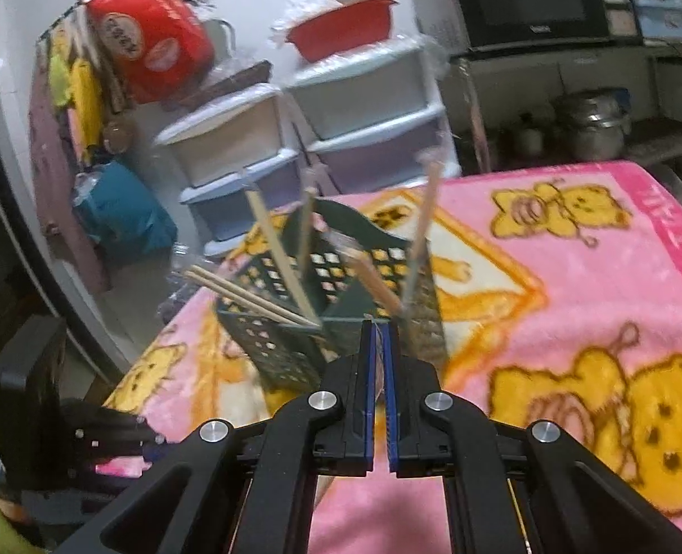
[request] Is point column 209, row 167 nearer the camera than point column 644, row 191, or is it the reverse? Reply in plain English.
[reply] From the camera's viewpoint, the closer of point column 209, row 167 and point column 644, row 191 is point column 644, row 191.
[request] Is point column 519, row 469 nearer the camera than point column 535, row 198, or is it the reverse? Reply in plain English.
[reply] From the camera's viewpoint, the closer of point column 519, row 469 and point column 535, row 198 is point column 519, row 469.
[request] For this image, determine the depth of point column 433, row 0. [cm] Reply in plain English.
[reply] Relative to the camera, point column 433, row 0 sits at a depth of 66.4 centimeters.
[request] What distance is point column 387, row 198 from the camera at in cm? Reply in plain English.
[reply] The camera sees point column 387, row 198 at a depth of 65.5 centimeters.
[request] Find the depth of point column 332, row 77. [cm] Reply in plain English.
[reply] Along the camera's viewing axis, point column 332, row 77 is 63.9 centimeters out.
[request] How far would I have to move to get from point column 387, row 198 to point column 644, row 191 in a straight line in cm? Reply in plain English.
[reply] The Euclidean distance from point column 387, row 198 to point column 644, row 191 measures 47.2 centimeters.
